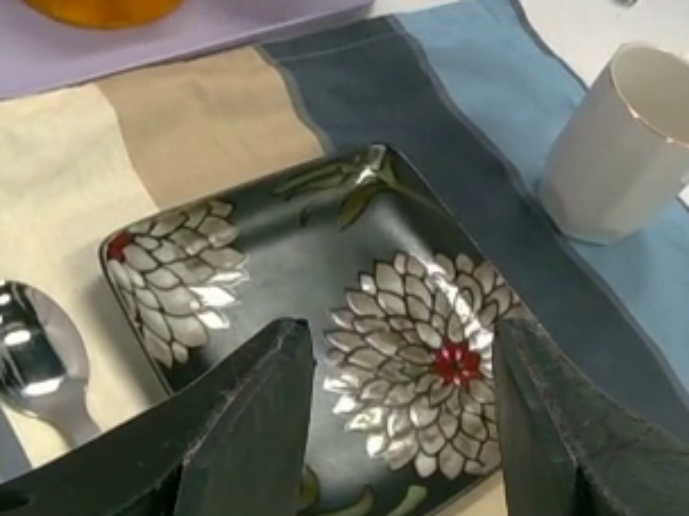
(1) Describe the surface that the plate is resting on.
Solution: A striped cloth in cream, tan and blue
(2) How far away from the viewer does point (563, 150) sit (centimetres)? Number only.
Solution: 52.5
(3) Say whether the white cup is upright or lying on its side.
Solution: The white cup is upright.
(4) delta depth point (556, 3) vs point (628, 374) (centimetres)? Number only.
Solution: 19.4
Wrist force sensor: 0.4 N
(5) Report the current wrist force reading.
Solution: 0.4 N
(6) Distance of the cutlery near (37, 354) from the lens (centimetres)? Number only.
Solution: 39.4
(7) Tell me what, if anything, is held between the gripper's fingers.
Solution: The gripper doesn't appear to be holding anything; its fingers are open above the dark floral plate.
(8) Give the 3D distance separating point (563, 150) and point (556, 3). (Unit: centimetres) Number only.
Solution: 22.3
